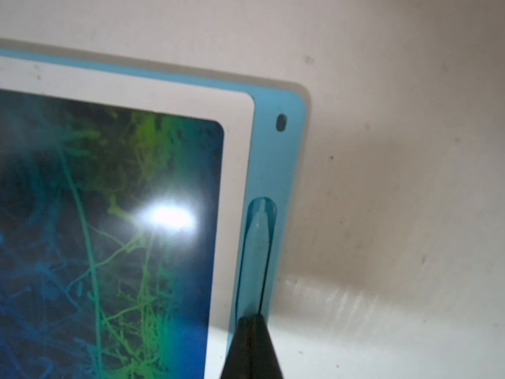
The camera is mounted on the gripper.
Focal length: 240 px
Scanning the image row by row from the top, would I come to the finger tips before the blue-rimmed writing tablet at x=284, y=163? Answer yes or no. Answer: no
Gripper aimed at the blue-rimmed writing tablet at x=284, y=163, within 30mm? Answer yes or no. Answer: no
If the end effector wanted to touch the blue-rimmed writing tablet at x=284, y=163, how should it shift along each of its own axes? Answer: 13mm to the right, 62mm up, 14mm forward
